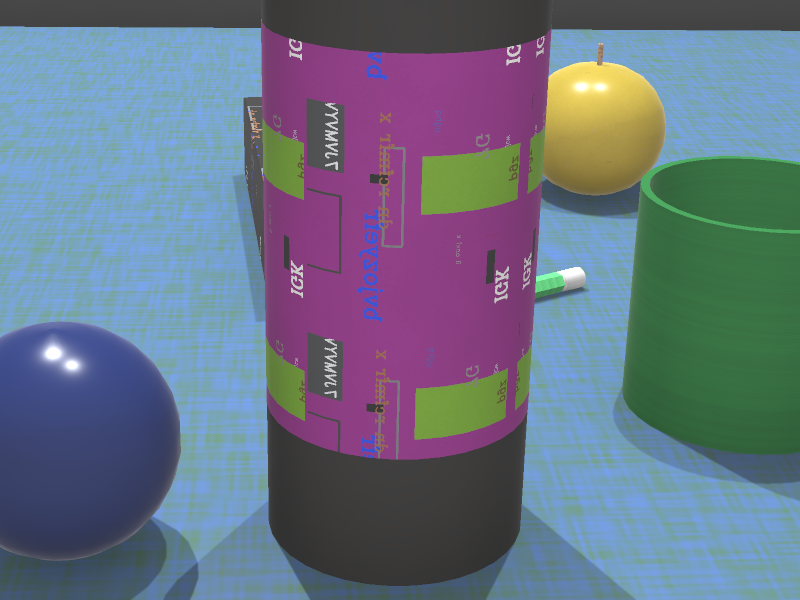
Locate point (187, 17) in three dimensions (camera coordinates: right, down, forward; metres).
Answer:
(-0.153, -0.203, 1.056)

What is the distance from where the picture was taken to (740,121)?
85.9 cm

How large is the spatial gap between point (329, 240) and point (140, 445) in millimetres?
76

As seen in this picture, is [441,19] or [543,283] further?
[543,283]

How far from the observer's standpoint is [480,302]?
38.2 centimetres

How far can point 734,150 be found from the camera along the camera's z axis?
0.804 meters

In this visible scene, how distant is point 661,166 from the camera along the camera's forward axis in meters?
0.514

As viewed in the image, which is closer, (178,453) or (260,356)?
(178,453)

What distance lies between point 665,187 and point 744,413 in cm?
8.8

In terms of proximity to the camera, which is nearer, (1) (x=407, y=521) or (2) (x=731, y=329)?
(1) (x=407, y=521)

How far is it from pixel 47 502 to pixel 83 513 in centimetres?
1.0

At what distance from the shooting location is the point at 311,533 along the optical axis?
411mm

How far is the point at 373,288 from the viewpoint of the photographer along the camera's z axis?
1.227 ft

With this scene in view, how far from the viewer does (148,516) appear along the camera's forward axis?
40.7 centimetres

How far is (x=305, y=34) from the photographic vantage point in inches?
14.07

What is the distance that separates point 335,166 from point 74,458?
102mm

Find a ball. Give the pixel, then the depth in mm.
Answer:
[80, 440], 381 mm

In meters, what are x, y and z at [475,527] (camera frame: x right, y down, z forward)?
(0.021, 0.063, 0.409)
